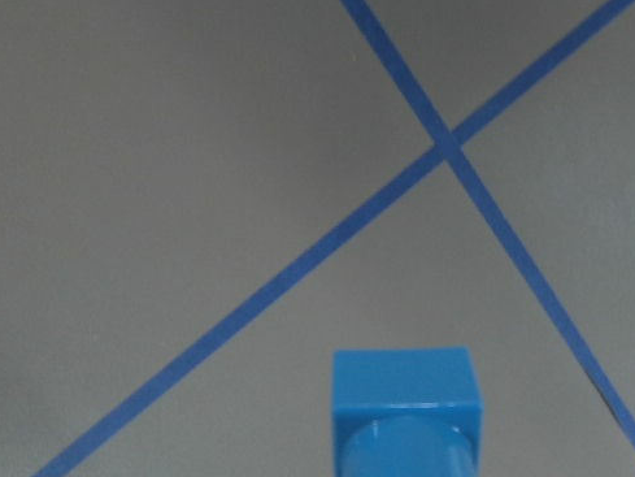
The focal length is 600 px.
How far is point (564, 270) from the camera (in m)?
0.34
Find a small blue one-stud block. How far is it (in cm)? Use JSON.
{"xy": [407, 404], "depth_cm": 13.7}
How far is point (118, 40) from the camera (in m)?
0.26
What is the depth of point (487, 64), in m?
0.31
